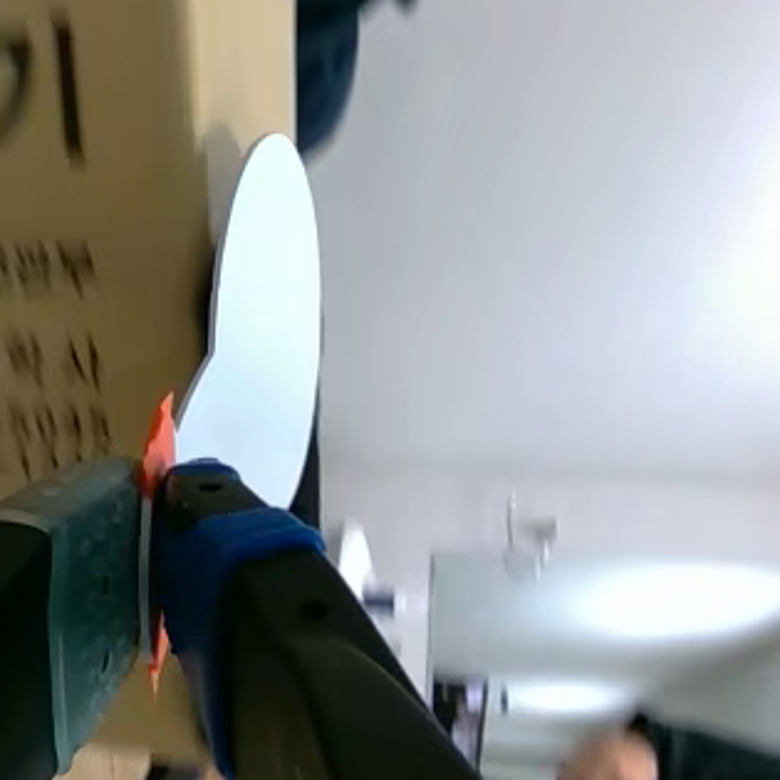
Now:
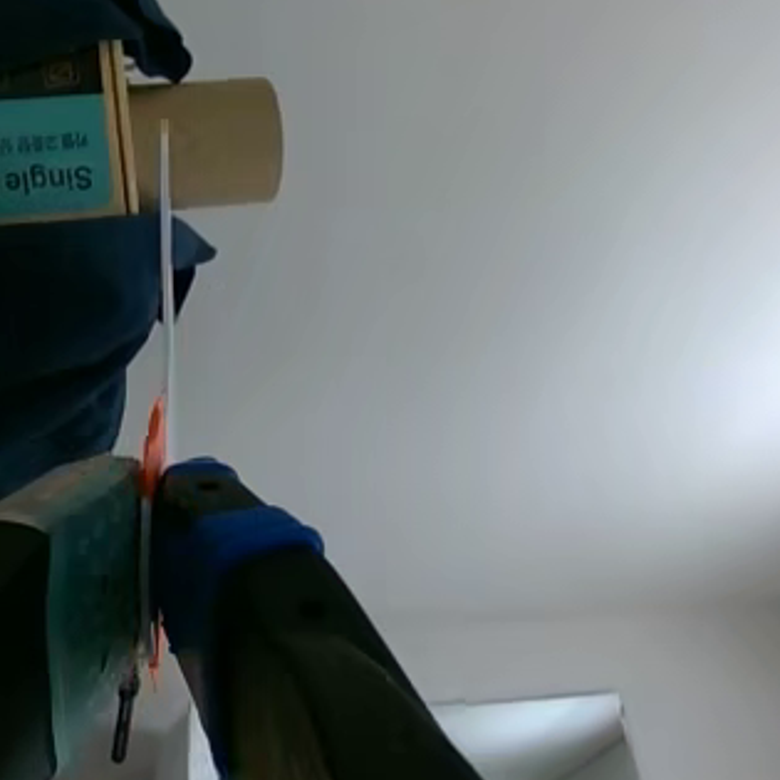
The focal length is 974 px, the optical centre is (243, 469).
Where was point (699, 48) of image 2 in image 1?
out of view
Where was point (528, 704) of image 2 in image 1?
[692, 576]
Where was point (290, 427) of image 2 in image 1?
[490, 236]
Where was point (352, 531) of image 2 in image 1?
[536, 365]
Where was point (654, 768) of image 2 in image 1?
out of view
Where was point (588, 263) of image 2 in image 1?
out of view
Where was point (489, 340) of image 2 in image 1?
[719, 150]
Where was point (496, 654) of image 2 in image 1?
[665, 524]
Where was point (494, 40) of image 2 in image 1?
out of view
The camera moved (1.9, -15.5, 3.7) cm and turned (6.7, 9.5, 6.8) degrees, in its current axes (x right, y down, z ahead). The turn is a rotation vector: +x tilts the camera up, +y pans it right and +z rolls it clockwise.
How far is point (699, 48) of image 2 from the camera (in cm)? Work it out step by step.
Same point in image 1: out of view, so can't triangulate
Estimated depth ≈ 102.1 cm
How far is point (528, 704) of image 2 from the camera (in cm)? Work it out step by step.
Same point in image 1: (692, 576)
Lens distortion: small
With the camera's turn undone = (692, 576) rotated by (-6.7, -9.5, -6.8) degrees = (530, 640)
Shift in y = 640 − 704 = -64 px
Pixels from centre = 640 − 469 = 171 px
Depth = (focal length × move down − pixels from centre × move ahead) ÷ shift = (974 × (-15.5) − 171 × 3.7) ÷ (-64) = (-15097 − 632.7) ÷ (-64) = -15729.7 ÷ (-64) = 245.8 cm
